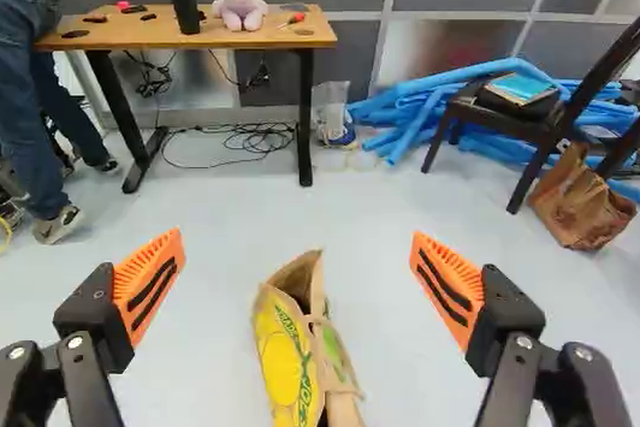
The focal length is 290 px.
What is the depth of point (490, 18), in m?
1.498
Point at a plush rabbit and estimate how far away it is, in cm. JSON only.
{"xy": [238, 5], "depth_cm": 98.7}
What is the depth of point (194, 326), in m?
0.957
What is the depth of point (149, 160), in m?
1.566
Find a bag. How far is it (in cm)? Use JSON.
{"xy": [572, 200], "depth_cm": 118.0}
